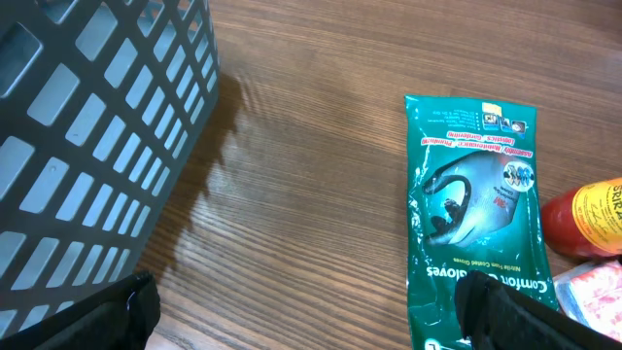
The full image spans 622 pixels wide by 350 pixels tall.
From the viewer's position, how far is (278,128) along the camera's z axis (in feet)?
1.123

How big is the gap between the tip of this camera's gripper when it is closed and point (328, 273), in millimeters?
207

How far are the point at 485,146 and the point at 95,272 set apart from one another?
0.351m

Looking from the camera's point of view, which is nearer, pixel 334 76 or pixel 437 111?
pixel 437 111

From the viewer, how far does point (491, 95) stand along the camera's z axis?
36.0cm

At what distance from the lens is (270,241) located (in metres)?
0.303

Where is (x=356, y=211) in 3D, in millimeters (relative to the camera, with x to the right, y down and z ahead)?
(44, 35, 313)

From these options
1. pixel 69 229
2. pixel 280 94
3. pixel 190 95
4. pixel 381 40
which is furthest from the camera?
pixel 381 40

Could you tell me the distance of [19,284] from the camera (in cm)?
15.4

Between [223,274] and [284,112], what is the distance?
0.587 feet

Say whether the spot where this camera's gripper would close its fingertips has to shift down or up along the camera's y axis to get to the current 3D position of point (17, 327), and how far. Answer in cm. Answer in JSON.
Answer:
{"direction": "down", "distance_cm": 4.5}

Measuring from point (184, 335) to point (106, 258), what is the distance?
0.104 m

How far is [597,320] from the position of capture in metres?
0.260

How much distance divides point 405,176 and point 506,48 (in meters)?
0.219

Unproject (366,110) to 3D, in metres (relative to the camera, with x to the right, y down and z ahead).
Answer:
(0.061, -0.073, 0.351)

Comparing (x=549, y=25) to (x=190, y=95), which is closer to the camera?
(x=190, y=95)

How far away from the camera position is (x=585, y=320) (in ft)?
0.860

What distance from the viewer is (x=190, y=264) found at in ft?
0.968

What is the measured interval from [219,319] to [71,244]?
0.145 m

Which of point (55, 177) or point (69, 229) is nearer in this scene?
point (55, 177)

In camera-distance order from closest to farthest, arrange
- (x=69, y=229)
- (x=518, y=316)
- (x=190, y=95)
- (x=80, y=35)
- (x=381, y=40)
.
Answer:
(x=518, y=316)
(x=80, y=35)
(x=69, y=229)
(x=190, y=95)
(x=381, y=40)

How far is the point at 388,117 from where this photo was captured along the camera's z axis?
348 mm

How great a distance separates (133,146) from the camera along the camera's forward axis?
20.5 centimetres

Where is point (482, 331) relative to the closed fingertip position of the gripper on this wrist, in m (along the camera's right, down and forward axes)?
(0.048, 0.009, -0.008)

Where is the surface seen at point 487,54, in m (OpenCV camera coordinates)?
(0.212, -0.147, 0.378)

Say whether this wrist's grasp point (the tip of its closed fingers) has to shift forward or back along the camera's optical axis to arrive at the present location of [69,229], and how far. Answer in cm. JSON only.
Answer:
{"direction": "forward", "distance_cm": 7.9}

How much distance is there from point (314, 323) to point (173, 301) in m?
0.129
